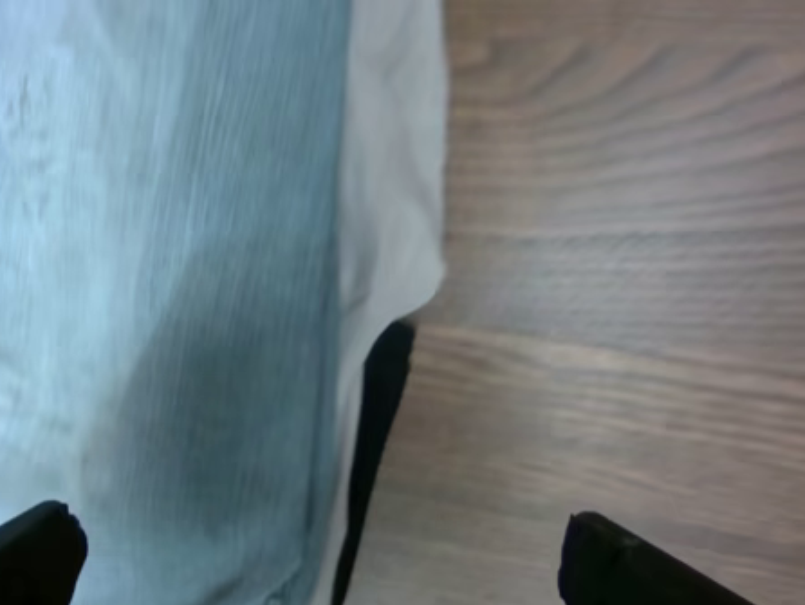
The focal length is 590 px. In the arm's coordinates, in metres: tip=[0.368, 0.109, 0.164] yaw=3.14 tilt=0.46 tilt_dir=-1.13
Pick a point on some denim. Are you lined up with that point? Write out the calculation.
Denim: at (73, 291)
Where the gripper would land: (398, 389)
Error right in the image ≈ -0.116 m
Error up in the image ≈ 0.041 m
Image right, in the arm's axes = (cos(yaw), sin(yaw)) = (cos(3.14), sin(3.14)) = (-1.000, 0.002)
Image up, in the arm's axes = (-sin(yaw), cos(yaw)) = (-0.002, -1.000)
Move = error right * image right + error up * image up = -0.116 * (-1.000, 0.002) + 0.041 * (-0.002, -1.000) = (0.116, -0.041) m
Target = tip + move = (0.368, 0.109) + (0.116, -0.041) = (0.484, 0.068) m
Length of the move = sqrt(0.116^2 + (-0.041)^2) = 0.123 m
Lined up (within 0.02 m)? 0.123 >= 0.02, so no
